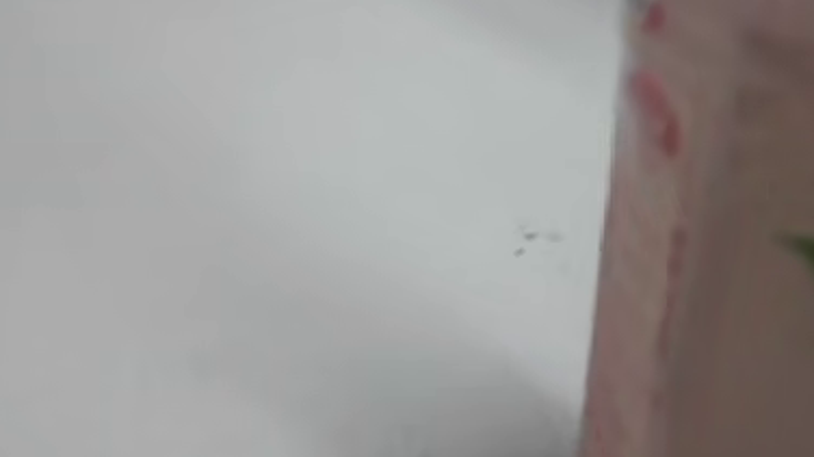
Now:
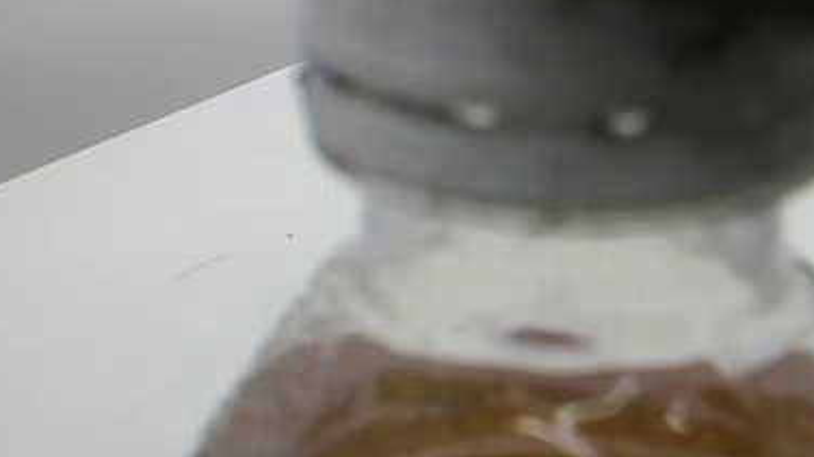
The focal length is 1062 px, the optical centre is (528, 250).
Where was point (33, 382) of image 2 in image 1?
[404, 23]
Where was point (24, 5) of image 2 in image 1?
out of view
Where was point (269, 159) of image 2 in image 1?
out of view
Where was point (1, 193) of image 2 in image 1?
out of view
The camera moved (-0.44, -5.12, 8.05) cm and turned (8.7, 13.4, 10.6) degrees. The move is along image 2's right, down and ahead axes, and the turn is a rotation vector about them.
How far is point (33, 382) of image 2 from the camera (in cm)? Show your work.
Match in image 1: (404, 23)
Lens distortion: small
Corrected for the turn = (404, 23) rotated by (-8.7, -13.4, -10.6) degrees = (119, 230)
Disparity in y = 230 - 382 = -152 px
Pixels from centre = 230 - 250 = -20 px
Depth = (focal length * move down - pixels from centre * move ahead) / disparity = (1062 * (-5.12) - (-20) * 8.05) / (-152) = (-5437.44 - (-161)) / (-152) = -5276.44 / (-152) = 34.7 cm
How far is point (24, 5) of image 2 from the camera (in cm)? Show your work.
Match in image 1: out of view, so can't triangulate
Estimated depth ≈ 62.1 cm
